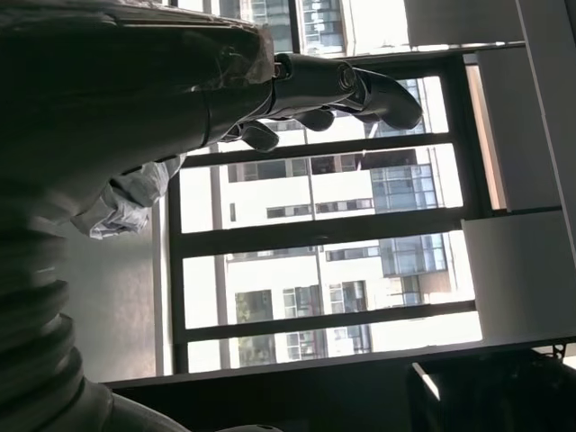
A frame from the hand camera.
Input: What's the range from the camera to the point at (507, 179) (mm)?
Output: 1870
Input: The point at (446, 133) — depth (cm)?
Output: 200
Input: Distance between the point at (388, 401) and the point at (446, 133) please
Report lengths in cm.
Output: 192
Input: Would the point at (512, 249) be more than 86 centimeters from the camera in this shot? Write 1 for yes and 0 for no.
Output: 1
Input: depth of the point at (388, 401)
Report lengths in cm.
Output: 34
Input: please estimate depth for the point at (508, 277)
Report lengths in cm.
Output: 173
